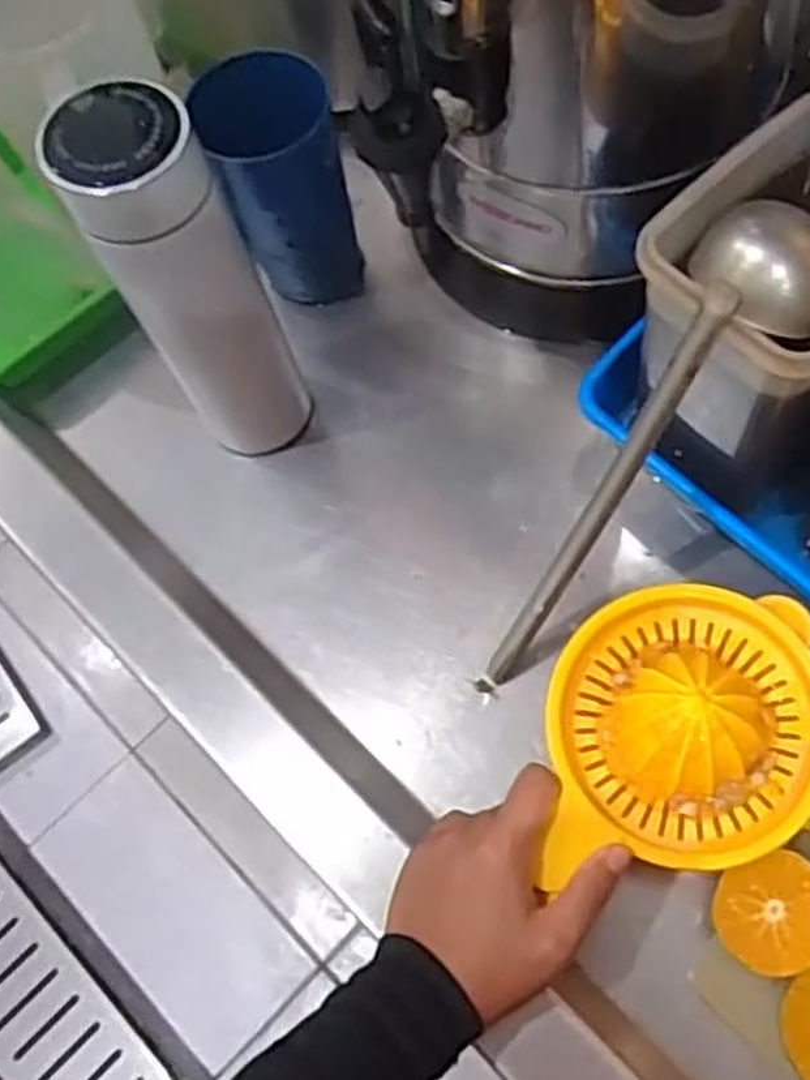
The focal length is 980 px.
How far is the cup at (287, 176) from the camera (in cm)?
57.7
